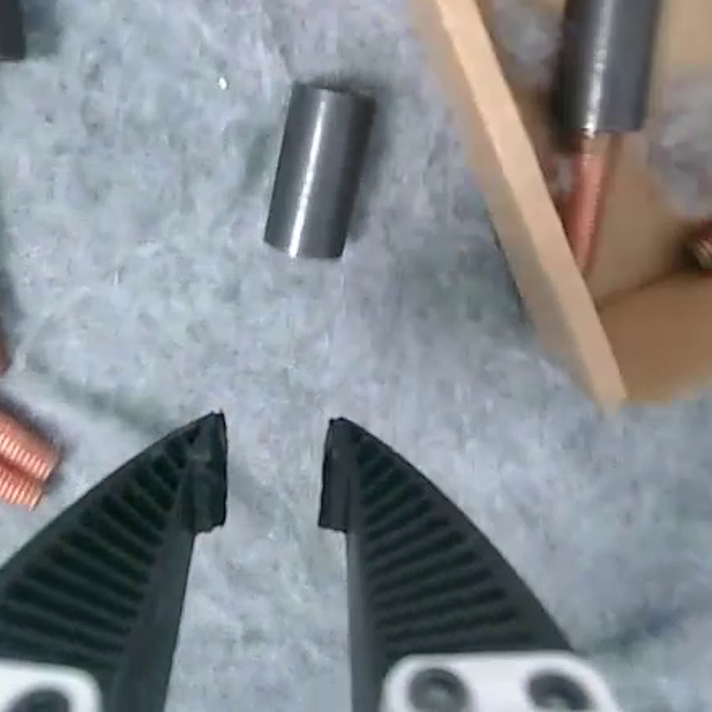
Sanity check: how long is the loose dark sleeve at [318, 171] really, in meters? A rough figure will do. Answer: I make the loose dark sleeve at [318, 171] about 0.04m.
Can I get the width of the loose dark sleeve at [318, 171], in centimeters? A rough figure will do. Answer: I'd estimate 2cm.
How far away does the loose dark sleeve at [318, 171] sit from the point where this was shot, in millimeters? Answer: 154mm.
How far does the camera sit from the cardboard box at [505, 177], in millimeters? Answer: Its depth is about 130mm.
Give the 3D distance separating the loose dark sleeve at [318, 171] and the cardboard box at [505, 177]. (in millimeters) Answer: The distance is about 40mm.
